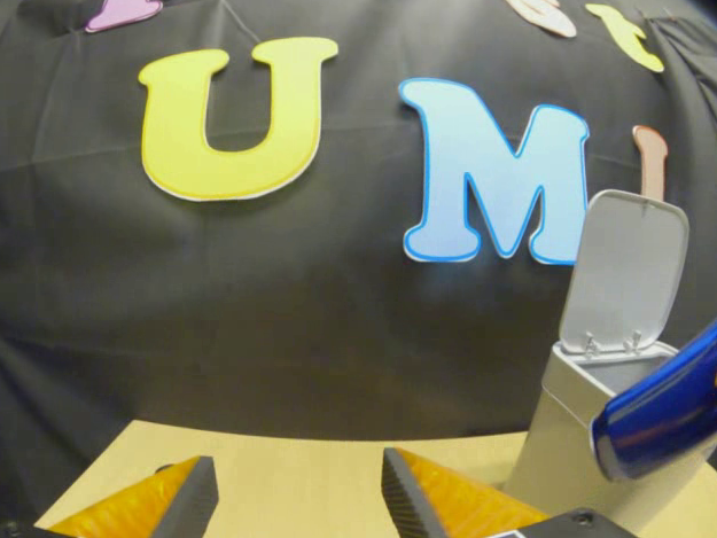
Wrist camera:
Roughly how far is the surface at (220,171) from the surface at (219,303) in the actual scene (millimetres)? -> ~244 mm.
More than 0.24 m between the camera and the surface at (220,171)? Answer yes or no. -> Yes.
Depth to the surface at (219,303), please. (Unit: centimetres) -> ~55.5 cm.
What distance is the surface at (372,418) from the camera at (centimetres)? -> ~60.5 cm.
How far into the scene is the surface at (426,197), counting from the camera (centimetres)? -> ~57.7 cm.
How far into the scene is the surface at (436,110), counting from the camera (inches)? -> ~22.4 in.
